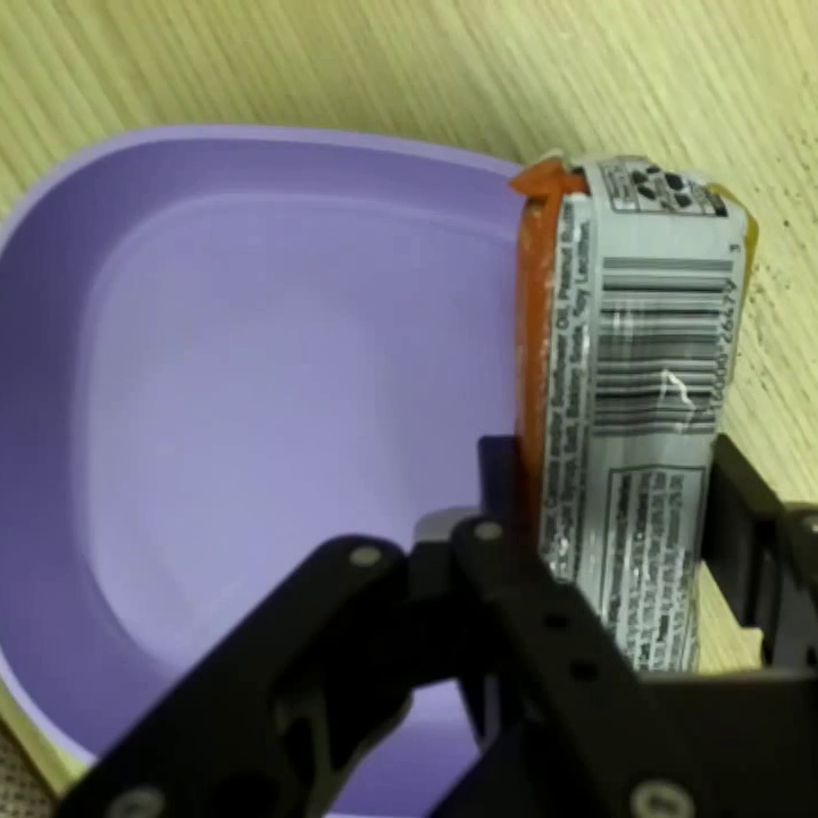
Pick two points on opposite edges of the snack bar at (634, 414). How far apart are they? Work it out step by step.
Physical size ≈ 3.8 cm
Edges: (517, 414), (720, 414)
Apparent size = 720 - 517 = 203 px
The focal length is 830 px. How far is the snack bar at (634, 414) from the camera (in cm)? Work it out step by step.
Distance = focal length * physical size / apparent size = 830 * 3.8 / 203 = 15.5 cm
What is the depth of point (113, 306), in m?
0.237
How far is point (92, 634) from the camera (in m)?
0.247
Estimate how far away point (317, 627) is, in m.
0.104
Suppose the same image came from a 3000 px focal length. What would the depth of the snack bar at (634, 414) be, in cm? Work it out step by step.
Distance = focal length * physical size / apparent size = 3000 * 3.8 / 203 = 56.2 cm
